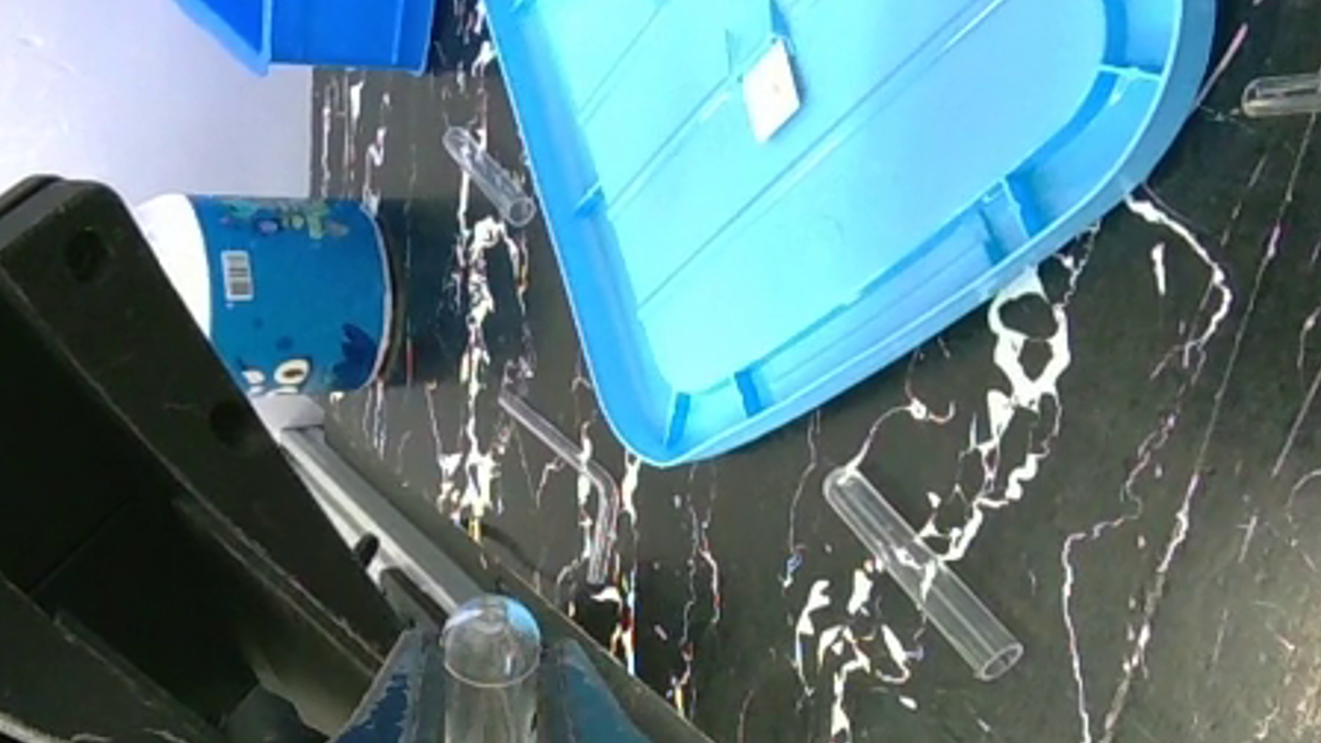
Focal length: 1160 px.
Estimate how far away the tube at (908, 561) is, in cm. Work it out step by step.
Physical size ~ 7.5 cm
Edges: (829, 476), (1007, 669)
Size in the image = sqrt((1007 - 829)**2 + (669 - 476)**2) = 263 px
Depth = focal length * physical size / size in the image = 1160 * 7.5 / 263 = 33.1 cm
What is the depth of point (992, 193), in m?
0.28
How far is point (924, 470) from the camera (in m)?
0.32
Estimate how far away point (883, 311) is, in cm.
31.9
